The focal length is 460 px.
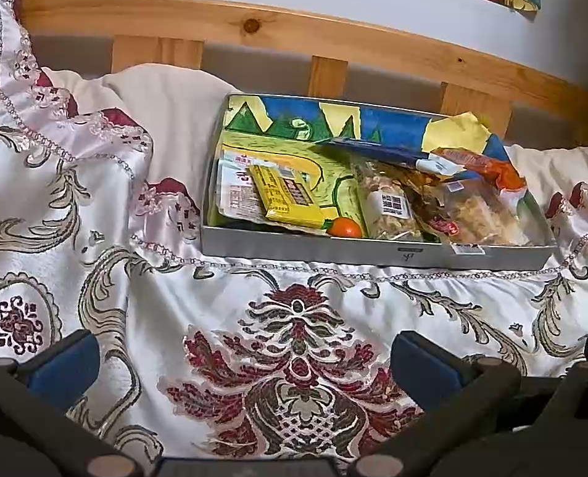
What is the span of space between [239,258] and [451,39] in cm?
47.4

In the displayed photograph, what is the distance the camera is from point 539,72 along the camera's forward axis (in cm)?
57.2

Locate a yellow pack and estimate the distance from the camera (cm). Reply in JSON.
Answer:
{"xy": [282, 196], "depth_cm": 39.4}

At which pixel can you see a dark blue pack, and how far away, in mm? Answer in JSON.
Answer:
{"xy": [371, 149], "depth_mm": 479}

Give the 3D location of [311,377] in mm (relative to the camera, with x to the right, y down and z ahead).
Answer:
(13, 90, 287)

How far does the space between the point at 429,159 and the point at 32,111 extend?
1.333 ft

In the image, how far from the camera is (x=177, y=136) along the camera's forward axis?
0.464 m

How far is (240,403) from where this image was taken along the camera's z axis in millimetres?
254

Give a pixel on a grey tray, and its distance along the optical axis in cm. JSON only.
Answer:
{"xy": [365, 250], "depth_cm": 39.2}

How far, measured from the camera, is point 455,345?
0.334 meters

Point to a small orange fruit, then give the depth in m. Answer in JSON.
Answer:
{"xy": [343, 225], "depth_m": 0.395}

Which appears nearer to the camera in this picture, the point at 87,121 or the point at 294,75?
the point at 87,121

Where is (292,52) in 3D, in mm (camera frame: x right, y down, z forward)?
(1, -232, 540)

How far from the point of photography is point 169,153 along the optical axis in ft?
1.476

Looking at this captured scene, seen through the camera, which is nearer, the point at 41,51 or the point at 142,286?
the point at 142,286

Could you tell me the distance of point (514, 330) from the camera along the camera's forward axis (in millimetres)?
352

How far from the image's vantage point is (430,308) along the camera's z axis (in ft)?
1.199

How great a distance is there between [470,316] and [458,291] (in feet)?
0.100

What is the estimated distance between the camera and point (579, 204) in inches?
18.76

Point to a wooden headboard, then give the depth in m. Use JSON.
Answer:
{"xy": [305, 34], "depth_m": 0.530}

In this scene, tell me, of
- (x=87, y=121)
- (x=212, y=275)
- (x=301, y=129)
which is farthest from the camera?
(x=301, y=129)

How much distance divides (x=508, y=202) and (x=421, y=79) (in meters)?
0.235
